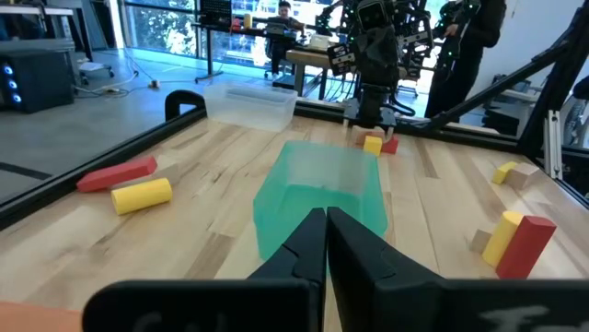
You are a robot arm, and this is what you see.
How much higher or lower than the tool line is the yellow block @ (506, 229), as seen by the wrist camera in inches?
4.4 down

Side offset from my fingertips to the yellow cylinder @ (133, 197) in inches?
7.8 left

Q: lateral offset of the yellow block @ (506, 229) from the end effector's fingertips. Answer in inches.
8.4 right

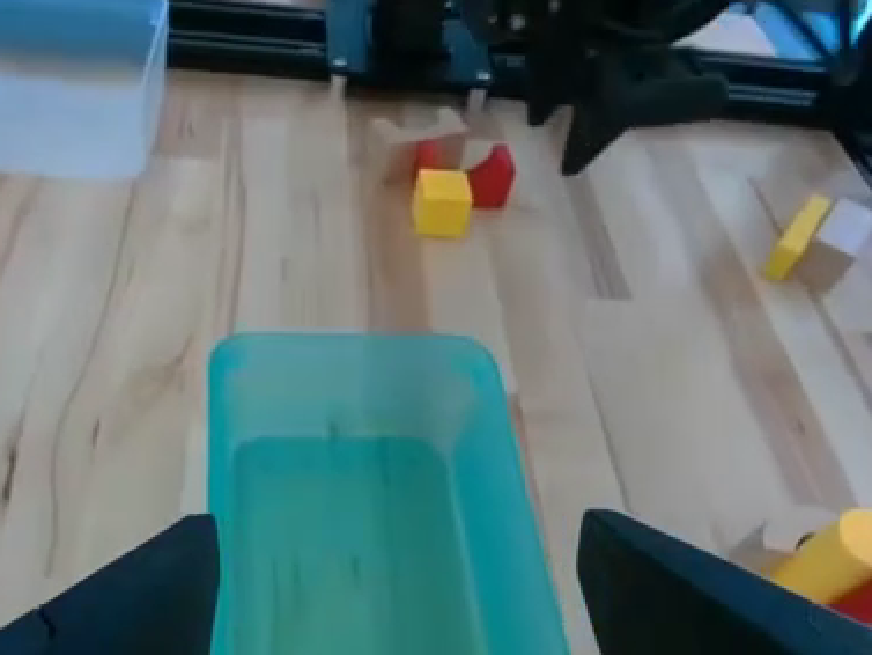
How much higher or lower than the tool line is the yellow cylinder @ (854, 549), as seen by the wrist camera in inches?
3.9 down

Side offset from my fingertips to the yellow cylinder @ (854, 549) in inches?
8.0 right

